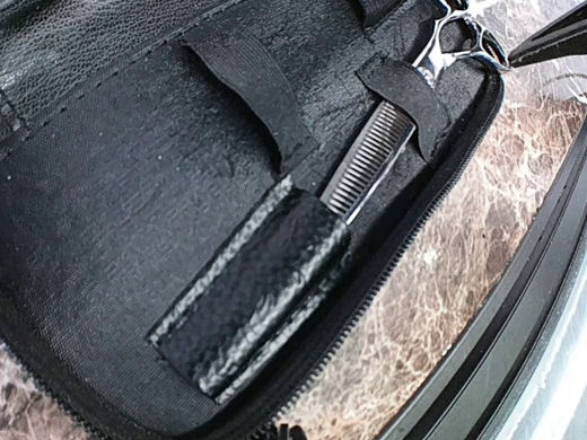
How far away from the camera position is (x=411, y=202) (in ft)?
0.392

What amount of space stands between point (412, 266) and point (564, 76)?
261 millimetres

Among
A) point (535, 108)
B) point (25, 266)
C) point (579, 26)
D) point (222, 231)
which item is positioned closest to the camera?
point (25, 266)

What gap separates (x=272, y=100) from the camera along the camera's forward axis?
0.313 ft

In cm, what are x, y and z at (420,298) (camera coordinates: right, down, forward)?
(4.4, 2.7, 12.7)

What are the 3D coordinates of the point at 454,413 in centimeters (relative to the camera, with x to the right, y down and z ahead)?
(6.3, 7.3, 12.7)

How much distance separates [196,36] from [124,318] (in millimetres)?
74

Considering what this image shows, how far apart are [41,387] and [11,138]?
0.188 feet

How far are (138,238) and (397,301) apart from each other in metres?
0.083

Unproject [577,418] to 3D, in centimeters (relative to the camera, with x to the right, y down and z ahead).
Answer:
(18.4, 12.3, 17.9)

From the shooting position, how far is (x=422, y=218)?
0.367ft

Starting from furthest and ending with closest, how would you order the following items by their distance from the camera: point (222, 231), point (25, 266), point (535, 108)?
1. point (535, 108)
2. point (222, 231)
3. point (25, 266)

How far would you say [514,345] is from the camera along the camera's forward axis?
15.1cm

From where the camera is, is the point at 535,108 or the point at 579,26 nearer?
the point at 579,26

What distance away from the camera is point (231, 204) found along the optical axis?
0.093m

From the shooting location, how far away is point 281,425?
86mm

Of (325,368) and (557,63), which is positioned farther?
(557,63)

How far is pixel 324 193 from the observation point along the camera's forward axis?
0.105 meters

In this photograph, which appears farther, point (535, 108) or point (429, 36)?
point (535, 108)

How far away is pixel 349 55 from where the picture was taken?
12.0cm

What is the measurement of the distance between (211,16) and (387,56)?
0.064 m

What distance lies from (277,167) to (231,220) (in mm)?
19

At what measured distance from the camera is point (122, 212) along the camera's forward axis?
8.0 cm
